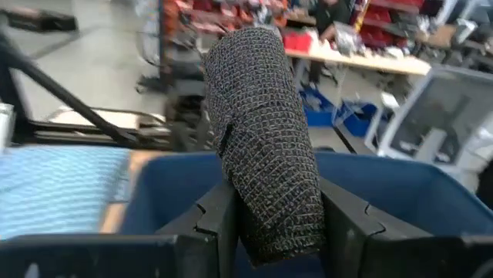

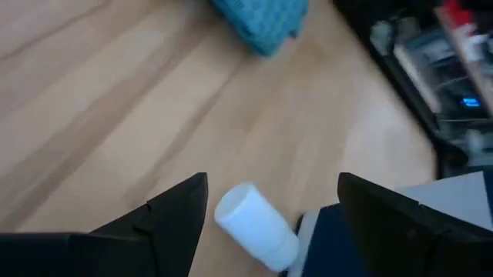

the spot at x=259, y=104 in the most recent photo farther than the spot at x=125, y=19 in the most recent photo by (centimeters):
6.7
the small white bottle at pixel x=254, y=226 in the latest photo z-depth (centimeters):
18.9
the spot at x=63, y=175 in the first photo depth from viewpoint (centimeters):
46.5
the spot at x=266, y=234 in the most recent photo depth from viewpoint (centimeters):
19.4
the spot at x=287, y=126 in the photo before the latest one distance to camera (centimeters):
8.8
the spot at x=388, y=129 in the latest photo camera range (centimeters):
43.7
